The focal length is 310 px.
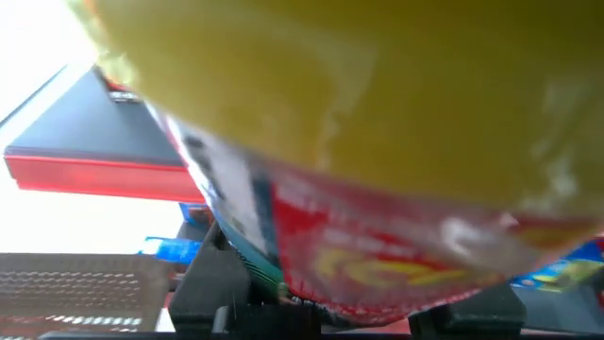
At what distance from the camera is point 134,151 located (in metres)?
0.31

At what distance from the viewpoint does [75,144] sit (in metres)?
0.32

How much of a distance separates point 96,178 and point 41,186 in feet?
0.23

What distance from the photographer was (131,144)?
0.32 m

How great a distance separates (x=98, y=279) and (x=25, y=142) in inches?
6.56

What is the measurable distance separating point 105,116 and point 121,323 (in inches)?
8.90

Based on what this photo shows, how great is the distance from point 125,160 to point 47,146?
0.09 m

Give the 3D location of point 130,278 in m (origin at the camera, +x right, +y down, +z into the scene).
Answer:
(-0.160, 0.097, 0.286)

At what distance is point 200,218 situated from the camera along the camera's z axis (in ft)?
2.16

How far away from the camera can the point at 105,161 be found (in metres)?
0.30

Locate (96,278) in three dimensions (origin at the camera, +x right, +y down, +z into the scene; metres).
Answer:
(-0.195, 0.099, 0.290)

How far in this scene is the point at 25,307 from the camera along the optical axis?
12.33 inches

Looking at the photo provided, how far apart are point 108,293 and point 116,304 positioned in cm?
1.8

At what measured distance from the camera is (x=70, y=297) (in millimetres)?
308

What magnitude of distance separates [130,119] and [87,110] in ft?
0.19

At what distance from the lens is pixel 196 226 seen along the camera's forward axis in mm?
671

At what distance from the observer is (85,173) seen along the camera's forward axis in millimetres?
310

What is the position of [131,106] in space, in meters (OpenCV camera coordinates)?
(-0.201, -0.080, 0.361)
